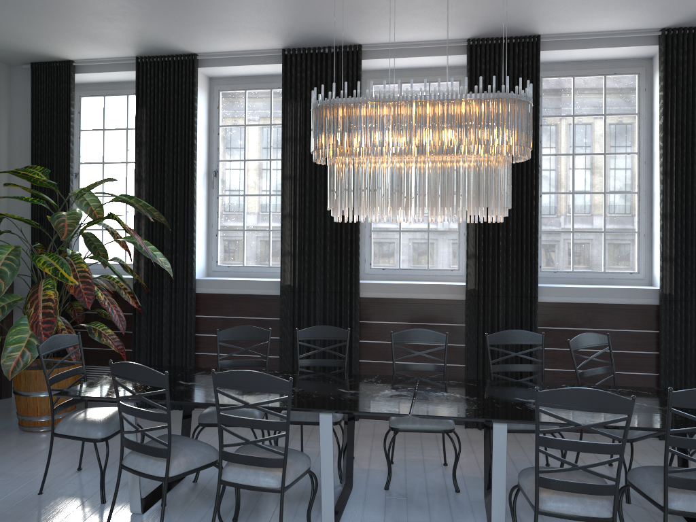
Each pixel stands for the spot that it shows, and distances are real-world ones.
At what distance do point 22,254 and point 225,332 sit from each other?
2907mm

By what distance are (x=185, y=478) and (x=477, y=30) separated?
4.02 meters

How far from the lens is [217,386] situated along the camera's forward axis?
2.90 metres

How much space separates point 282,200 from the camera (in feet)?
17.8

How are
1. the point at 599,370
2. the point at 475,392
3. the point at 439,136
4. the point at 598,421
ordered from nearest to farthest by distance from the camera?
the point at 598,421, the point at 439,136, the point at 475,392, the point at 599,370

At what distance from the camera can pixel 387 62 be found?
17.9ft

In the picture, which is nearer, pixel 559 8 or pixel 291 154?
pixel 559 8

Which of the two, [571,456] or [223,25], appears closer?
[571,456]

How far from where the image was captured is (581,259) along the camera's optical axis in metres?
5.35

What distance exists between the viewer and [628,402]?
2.53 m

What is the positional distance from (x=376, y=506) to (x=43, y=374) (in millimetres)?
2953

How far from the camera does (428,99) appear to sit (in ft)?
10.7

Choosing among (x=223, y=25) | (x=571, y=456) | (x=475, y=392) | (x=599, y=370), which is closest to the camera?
(x=475, y=392)

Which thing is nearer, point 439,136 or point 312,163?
point 439,136

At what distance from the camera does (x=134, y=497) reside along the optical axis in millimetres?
3407

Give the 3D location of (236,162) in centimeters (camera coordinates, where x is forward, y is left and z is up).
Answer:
(597, 110, 73)

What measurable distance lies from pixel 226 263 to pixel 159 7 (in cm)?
248

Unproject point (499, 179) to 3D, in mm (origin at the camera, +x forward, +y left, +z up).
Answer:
(3330, -840, 316)

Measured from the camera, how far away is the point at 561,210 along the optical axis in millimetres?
5389

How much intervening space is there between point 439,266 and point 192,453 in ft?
10.0

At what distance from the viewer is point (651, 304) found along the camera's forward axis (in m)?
4.90

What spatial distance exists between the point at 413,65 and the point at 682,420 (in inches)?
147

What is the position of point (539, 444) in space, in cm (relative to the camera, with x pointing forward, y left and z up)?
(264, -84, -91)
